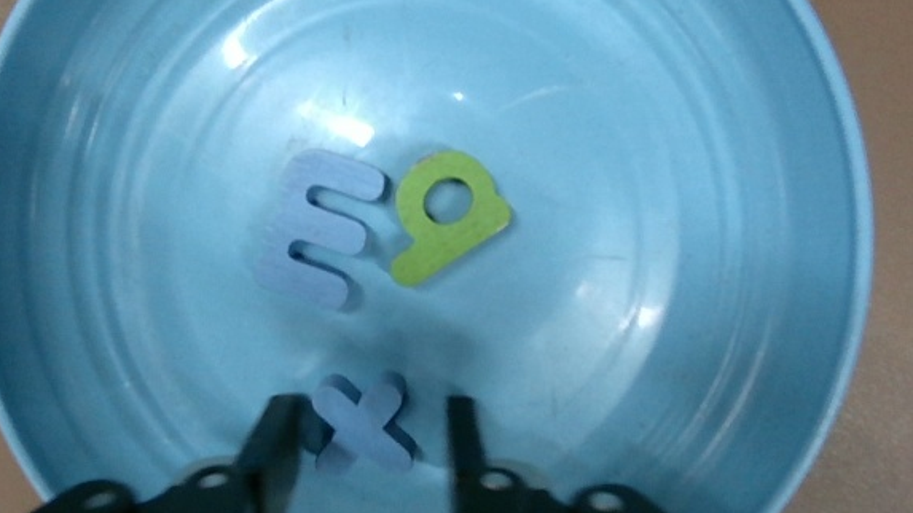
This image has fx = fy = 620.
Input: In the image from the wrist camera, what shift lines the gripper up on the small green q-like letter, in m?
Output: Shift it 0.018m to the right and 0.058m up.
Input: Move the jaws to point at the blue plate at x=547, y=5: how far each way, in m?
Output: Go 0.044m to the right and 0.115m up.
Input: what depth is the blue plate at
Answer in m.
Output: Somewhere near 0.150m.
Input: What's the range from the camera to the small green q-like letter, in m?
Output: Its depth is about 0.149m.
